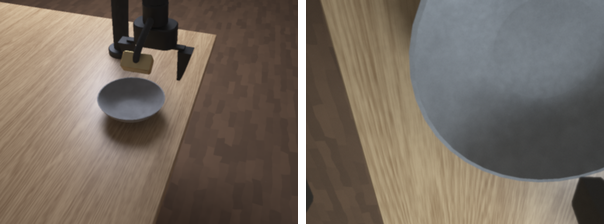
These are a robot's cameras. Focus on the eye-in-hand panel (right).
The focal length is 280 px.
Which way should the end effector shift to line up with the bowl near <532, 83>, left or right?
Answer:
Right.
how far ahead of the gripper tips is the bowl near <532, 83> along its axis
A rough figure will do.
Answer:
Around 0.11 metres.
